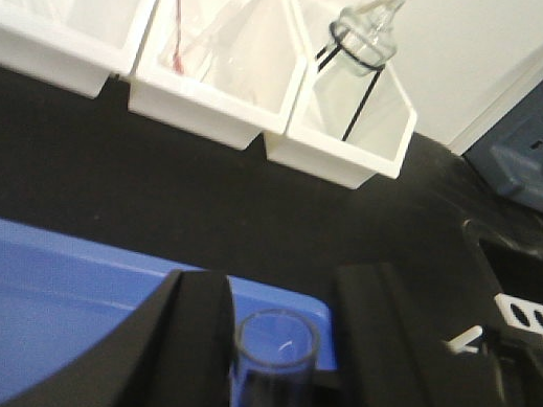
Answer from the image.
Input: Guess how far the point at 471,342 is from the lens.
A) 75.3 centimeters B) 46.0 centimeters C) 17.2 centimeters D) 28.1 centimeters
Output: B)
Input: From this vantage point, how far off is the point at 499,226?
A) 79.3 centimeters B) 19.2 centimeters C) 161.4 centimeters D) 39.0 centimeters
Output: A)
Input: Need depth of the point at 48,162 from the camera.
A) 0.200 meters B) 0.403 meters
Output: B)
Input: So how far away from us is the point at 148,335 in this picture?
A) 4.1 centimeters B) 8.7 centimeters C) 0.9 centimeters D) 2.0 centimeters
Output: B)
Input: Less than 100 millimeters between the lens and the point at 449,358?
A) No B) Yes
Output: B)
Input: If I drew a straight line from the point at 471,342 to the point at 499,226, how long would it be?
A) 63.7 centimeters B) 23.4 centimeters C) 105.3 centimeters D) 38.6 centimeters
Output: D)
